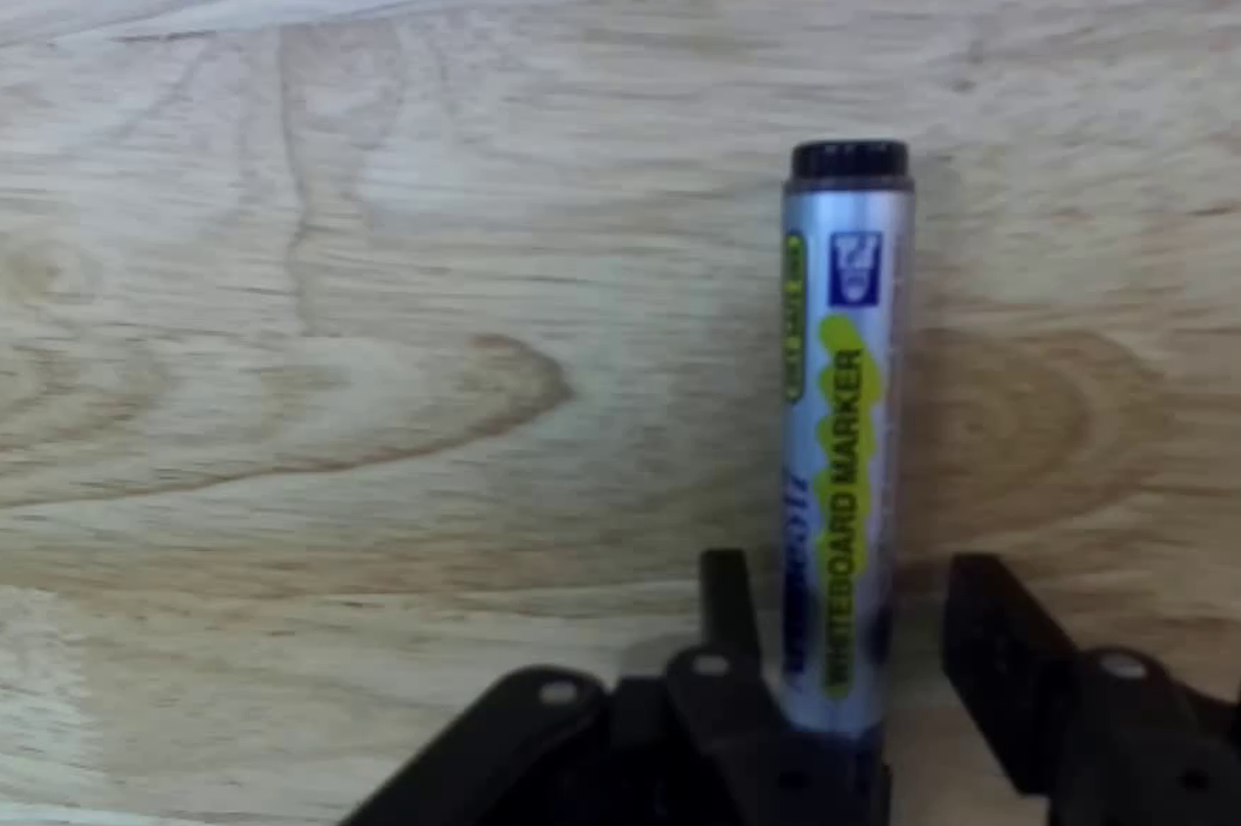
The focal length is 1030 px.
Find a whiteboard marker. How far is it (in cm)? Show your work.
Location: (842, 426)
Edges: (841, 736), (848, 141)
Span in pixels = sqrt((848 - 841)^2 + (736 - 141)^2) = 595 px
Real span: about 8.9 cm
Depth = focal length * real span / span in pixels = 1030 * 8.9 / 595 = 15.4 cm
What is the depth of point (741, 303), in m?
0.17
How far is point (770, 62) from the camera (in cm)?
15.8
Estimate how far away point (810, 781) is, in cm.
9.7
